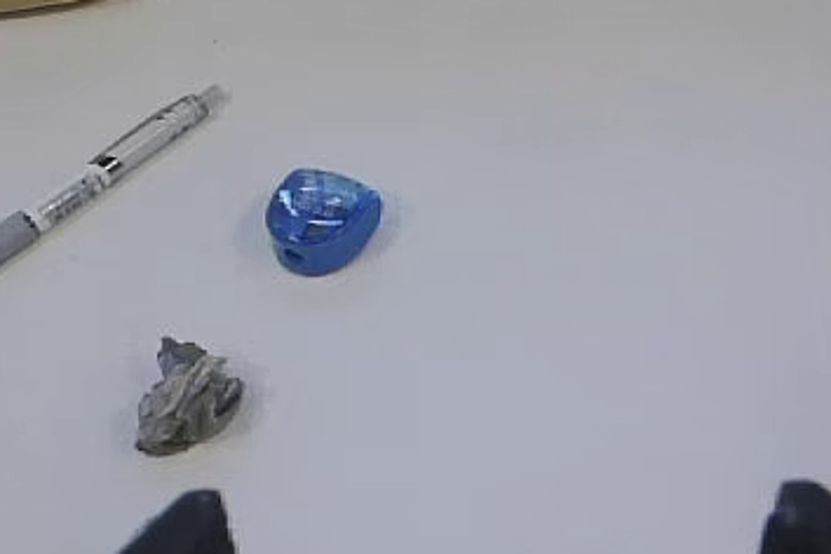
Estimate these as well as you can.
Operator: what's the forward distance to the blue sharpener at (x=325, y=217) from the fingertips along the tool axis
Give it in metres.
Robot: 0.287 m from the fingertips.
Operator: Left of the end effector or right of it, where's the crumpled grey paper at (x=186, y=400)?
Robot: Left.
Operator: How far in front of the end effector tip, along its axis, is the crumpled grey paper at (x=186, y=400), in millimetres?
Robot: Around 224 mm forward.
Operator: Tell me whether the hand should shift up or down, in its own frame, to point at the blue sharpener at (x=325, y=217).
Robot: For pointing at the blue sharpener at (x=325, y=217), the required vertical shift in the gripper's frame is down.
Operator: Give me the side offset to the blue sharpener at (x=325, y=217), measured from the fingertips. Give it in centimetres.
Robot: 5.3 cm to the left, approximately.
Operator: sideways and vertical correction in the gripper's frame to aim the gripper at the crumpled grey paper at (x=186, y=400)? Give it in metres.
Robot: It's 0.093 m to the left and 0.116 m down in the gripper's frame.
